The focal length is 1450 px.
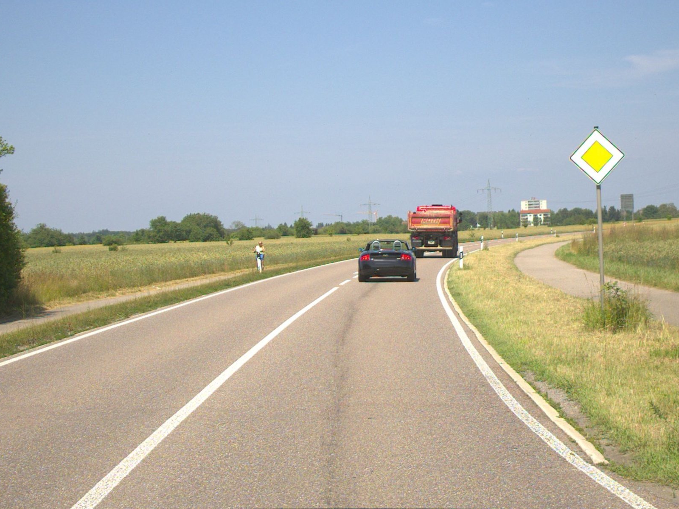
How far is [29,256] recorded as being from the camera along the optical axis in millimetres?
40748

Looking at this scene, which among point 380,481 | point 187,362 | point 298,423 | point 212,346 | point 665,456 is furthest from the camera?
point 212,346

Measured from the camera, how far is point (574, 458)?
1020 cm

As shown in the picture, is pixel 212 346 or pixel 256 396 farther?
pixel 212 346

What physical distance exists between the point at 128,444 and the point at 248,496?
222 centimetres

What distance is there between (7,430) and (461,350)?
8735 mm

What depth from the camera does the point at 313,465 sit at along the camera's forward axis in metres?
9.77

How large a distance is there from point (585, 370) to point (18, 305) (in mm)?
27877

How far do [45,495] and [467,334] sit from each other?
1369cm

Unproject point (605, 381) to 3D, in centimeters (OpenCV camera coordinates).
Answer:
(255, 121, 1392)

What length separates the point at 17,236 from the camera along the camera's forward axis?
38652 millimetres

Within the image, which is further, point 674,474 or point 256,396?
point 256,396

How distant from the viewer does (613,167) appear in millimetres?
21224

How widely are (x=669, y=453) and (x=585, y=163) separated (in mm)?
11818

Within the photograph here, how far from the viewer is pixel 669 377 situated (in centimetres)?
1507

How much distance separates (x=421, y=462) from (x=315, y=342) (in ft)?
35.3

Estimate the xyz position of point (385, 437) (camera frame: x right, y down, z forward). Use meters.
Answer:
(0.34, 1.38, 11.02)

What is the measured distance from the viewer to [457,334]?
2176 centimetres

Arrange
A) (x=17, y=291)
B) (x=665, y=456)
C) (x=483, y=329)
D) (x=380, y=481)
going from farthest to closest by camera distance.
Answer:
(x=17, y=291) > (x=483, y=329) > (x=665, y=456) > (x=380, y=481)

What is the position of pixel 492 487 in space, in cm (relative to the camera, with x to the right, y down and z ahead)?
(93, 140, 883)

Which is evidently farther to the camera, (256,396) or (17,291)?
(17,291)

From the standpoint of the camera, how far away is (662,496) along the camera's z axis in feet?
29.1

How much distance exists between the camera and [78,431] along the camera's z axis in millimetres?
11369
